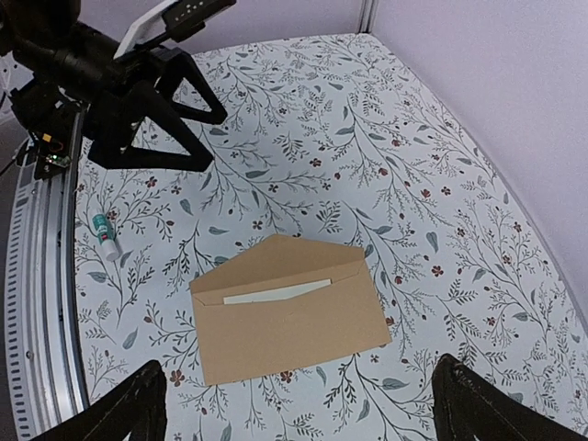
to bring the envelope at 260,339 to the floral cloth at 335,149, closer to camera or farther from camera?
farther
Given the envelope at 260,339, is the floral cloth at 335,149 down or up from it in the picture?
up
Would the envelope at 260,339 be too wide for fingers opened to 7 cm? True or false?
True
